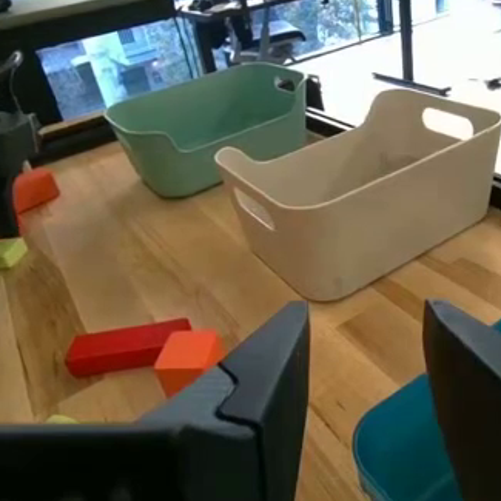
Q1. An instruction says 'move ___ from the red block at [121, 349] to reach the yellow-green block at [3, 250]' in the camera's view. Which word would make it wrong, right or left?
A1. right

Q2. If the red block at [121, 349] slides left in the image, does the sideways gap between it and the yellow-green block at [3, 250] get smaller?
A2. yes

Q3. In a re-render with exponential distance fog, which would show stronger contrast, the yellow-green block at [3, 250] or the orange block at [193, 353]?
A3. the orange block

